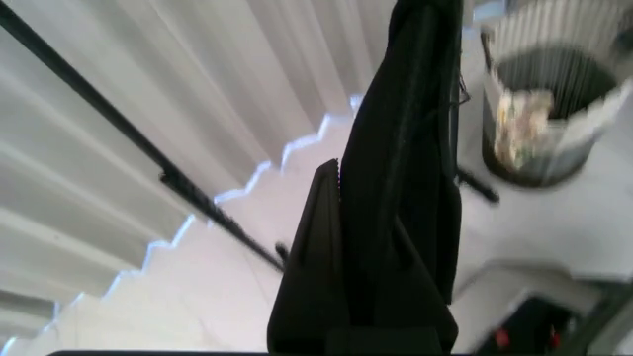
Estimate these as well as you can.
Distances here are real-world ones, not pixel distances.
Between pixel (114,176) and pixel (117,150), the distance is 11.7 centimetres.
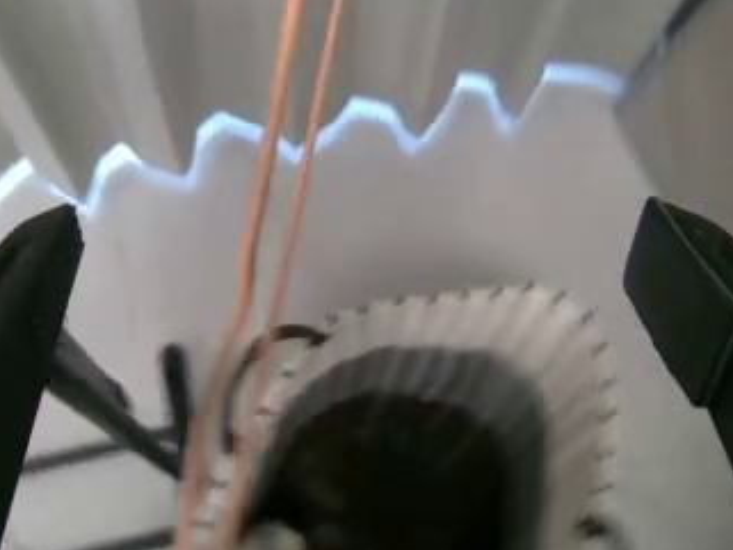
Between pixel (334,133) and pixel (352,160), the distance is 6.0 centimetres.
